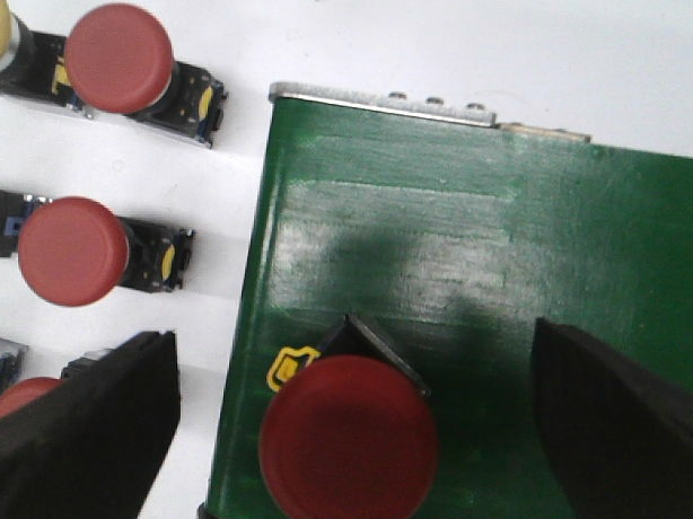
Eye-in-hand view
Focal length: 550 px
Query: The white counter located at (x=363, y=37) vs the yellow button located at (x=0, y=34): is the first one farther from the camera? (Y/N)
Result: Y
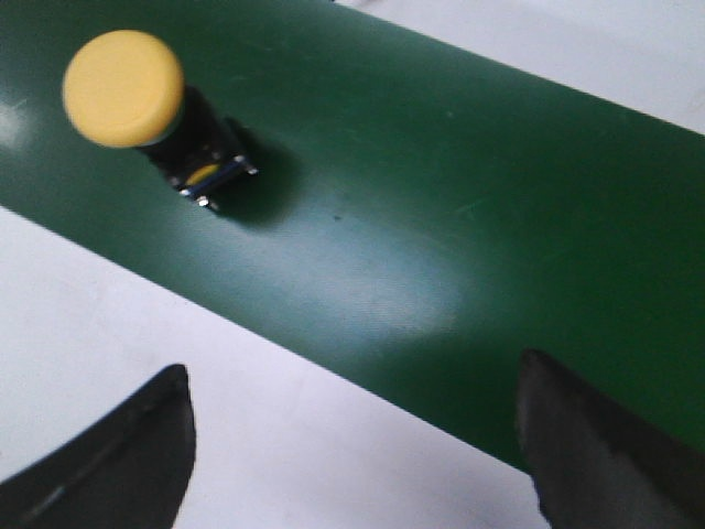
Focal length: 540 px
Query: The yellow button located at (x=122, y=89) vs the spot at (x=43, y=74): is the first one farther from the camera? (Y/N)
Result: N
